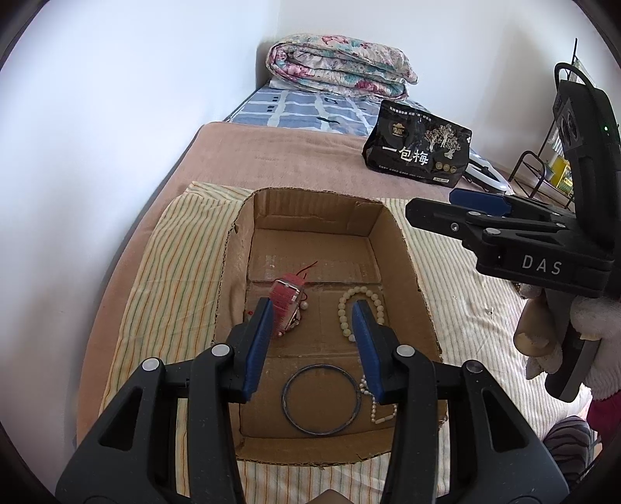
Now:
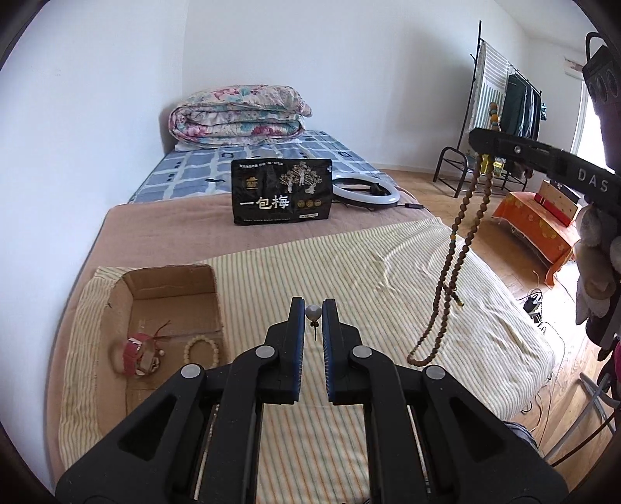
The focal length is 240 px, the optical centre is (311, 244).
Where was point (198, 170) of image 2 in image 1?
[303, 108]
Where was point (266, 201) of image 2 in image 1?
[408, 152]
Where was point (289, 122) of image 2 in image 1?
[394, 84]
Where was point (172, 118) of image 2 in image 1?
[273, 53]
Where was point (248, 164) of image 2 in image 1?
[398, 110]
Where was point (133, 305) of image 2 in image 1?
[254, 235]
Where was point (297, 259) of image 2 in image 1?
hidden
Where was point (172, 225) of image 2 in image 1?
[292, 152]
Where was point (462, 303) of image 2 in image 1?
hidden
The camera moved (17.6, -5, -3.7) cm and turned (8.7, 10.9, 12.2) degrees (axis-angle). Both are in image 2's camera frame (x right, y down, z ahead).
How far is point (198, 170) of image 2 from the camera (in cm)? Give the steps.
In image 1: (303, 108)
Lens distortion: too large to triangulate
Estimated depth ≈ 83.4 cm
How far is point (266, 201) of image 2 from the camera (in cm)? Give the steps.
In image 1: (408, 152)
Lens distortion: too large to triangulate
Estimated depth ≈ 52.6 cm
